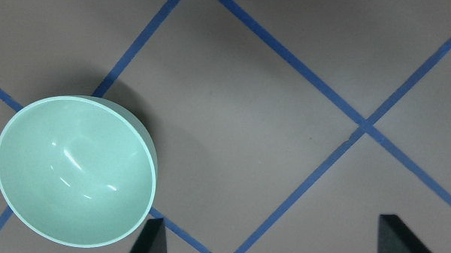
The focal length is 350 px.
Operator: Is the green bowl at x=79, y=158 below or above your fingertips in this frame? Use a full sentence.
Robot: In the frame, the green bowl at x=79, y=158 is above the fingertips.
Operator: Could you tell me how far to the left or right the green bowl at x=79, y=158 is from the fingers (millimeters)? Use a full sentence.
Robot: To line the gripper up with the green bowl at x=79, y=158, it needs to move 189 mm left.
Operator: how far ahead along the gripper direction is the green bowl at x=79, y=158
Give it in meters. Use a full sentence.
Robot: Counting only the direction the gripper points, the green bowl at x=79, y=158 is ahead of the jaw tips by 0.209 m.
